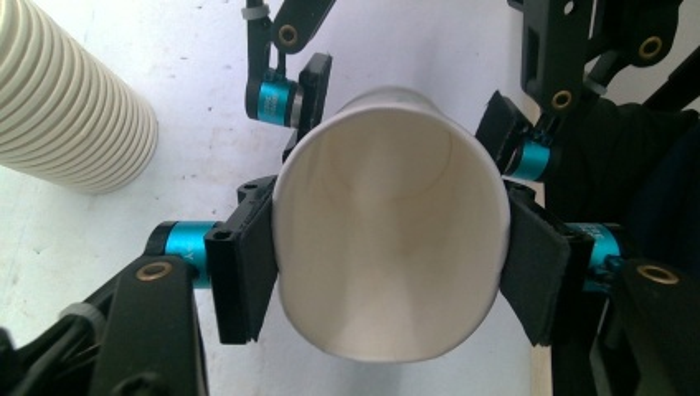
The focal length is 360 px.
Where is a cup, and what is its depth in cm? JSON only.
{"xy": [392, 215], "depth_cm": 13.7}
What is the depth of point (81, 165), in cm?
19.0
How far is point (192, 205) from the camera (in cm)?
21.6
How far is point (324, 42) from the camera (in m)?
0.241
